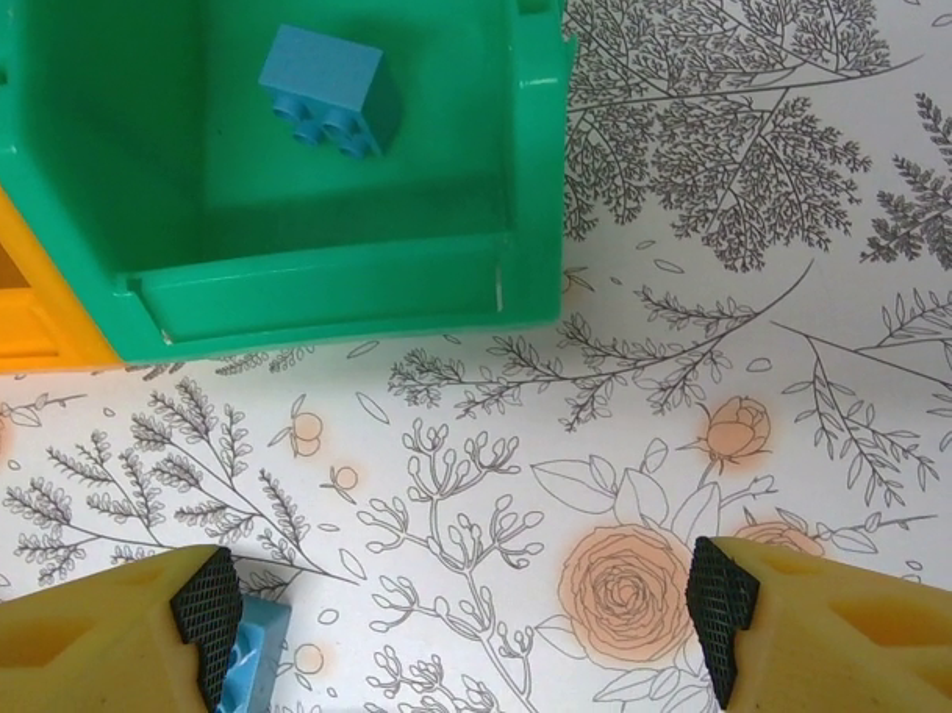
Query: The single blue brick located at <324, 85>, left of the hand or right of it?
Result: left
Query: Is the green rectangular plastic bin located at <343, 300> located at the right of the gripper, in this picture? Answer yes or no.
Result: no
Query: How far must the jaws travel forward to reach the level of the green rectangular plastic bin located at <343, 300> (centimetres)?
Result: approximately 7.7 centimetres
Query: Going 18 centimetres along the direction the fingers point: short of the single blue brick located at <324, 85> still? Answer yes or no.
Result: no
